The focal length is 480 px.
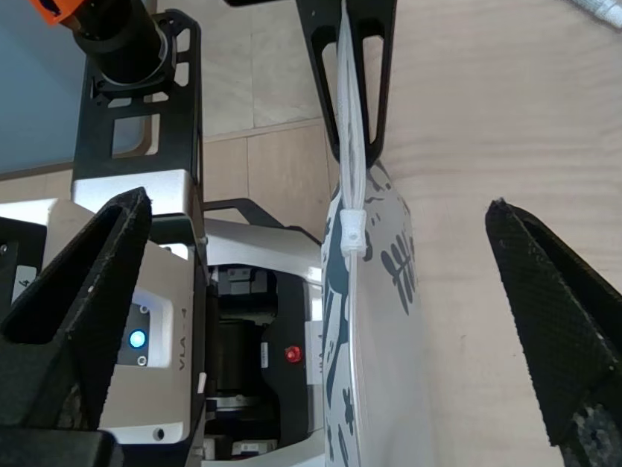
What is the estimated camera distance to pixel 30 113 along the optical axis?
1.176m

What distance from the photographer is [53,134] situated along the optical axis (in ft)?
4.189

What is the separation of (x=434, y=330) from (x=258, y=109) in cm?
119.9

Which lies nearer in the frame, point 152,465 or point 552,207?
point 552,207

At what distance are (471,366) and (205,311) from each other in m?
0.356

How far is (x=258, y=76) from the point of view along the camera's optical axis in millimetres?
1427

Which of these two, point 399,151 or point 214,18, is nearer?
point 399,151

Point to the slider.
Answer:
(351, 230)

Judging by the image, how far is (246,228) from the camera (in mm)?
948

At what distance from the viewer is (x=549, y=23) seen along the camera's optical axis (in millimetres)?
335

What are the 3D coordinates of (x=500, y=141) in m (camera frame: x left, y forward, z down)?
(-0.121, 0.313, -0.059)

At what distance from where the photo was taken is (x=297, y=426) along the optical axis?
0.810 m

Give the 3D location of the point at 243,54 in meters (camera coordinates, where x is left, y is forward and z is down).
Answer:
(0.211, 1.470, -0.557)

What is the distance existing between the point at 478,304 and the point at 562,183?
92mm

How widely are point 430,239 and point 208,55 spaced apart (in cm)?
139.8

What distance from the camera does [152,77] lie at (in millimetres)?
581

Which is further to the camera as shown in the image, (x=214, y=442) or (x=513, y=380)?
(x=214, y=442)

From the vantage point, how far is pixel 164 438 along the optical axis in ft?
1.524
